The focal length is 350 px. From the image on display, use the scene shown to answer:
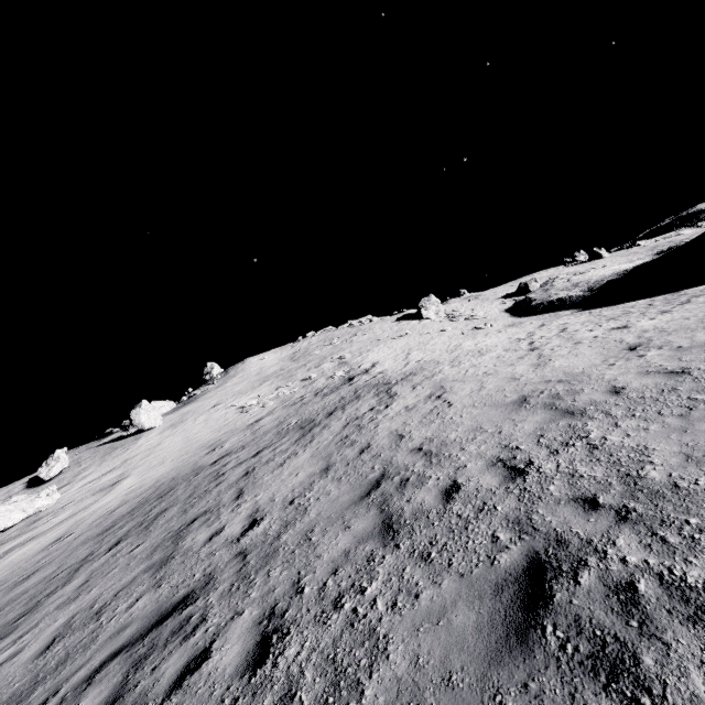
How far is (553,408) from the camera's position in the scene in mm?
7301

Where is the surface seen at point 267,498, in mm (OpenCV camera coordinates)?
(-2195, 3752, 9062)

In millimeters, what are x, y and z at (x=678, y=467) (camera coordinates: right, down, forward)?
(3708, 1311, 4016)

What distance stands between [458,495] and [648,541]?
8.30 feet

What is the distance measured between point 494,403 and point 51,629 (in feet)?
36.1

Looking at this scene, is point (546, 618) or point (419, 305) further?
point (419, 305)

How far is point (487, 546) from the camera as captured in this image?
411cm

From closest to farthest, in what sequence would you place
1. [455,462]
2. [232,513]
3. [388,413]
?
[455,462] → [232,513] → [388,413]

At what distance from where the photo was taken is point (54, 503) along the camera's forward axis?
1953 centimetres

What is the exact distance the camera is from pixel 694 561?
2.82 m

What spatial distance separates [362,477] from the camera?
7840 millimetres

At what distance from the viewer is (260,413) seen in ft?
79.6

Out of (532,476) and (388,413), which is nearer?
(532,476)

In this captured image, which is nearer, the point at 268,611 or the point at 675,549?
the point at 675,549

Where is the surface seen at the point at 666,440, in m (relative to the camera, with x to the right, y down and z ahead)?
(4.16, 1.16, 4.66)

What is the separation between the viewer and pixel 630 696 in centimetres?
216

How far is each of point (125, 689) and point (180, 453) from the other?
1810 cm

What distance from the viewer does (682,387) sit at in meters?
6.02

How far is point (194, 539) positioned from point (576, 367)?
10861mm

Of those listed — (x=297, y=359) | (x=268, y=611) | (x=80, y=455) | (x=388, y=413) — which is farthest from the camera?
(x=297, y=359)

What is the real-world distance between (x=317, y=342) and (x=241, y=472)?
41170 millimetres

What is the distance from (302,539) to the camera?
20.6 ft

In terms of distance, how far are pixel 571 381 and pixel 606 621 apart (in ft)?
22.6
